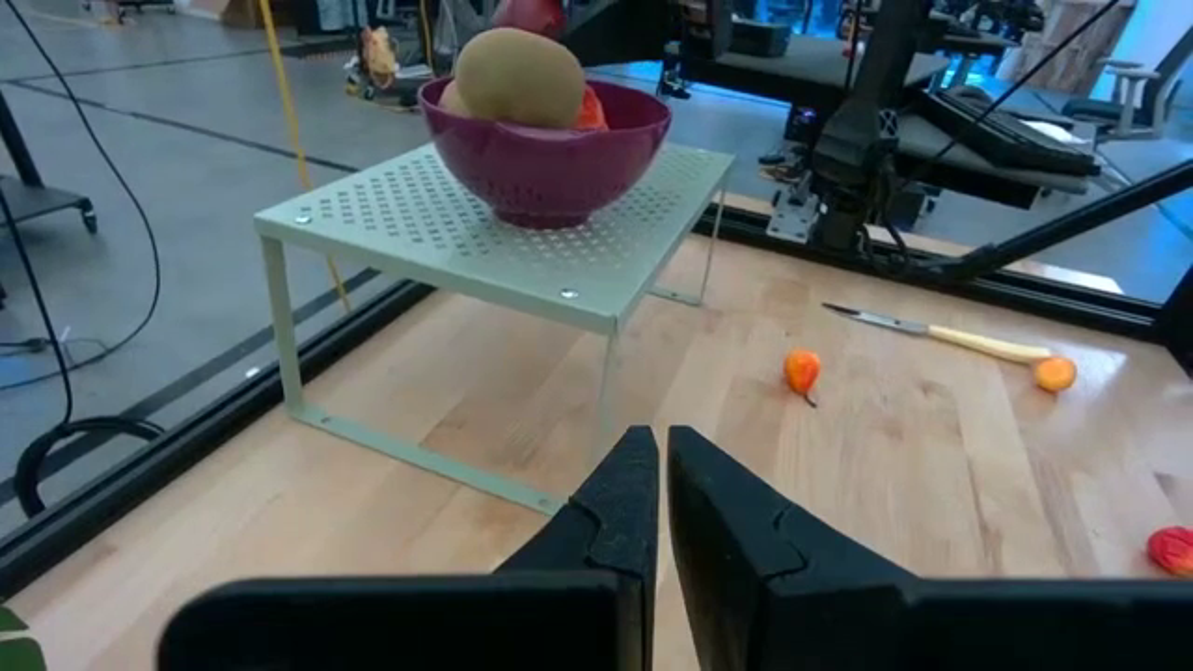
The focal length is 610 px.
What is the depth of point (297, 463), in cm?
39.6
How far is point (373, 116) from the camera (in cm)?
381.9
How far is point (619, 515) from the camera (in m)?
0.071
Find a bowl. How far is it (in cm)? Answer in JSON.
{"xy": [548, 176], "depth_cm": 31.7}
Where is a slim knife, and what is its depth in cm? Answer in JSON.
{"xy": [1016, 353], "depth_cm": 58.6}
